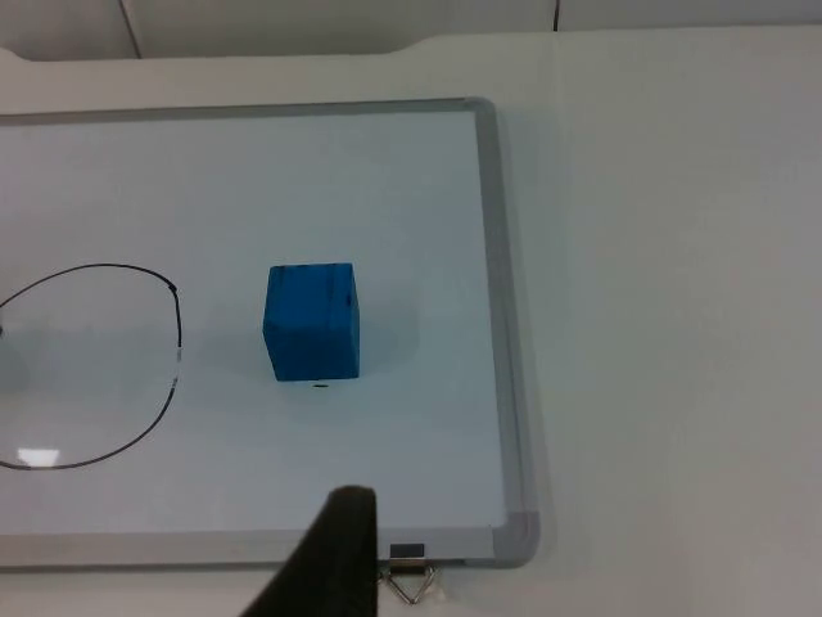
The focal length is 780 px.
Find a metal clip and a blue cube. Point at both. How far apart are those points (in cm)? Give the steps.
Metal clip: at (411, 586), depth ≈ 38.7 cm
Blue cube: at (312, 321), depth ≈ 42.4 cm
Offset in the image plane ≈ 14.1 cm
Depth offset = 42.4 − 38.7 = 3.7 cm
Total distance = √(offset in the image plane² + depth offset²) = √(14.1² + 3.7²) = 14.6 cm
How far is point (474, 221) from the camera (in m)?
0.544
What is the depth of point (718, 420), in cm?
43.6
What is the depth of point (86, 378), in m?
0.475
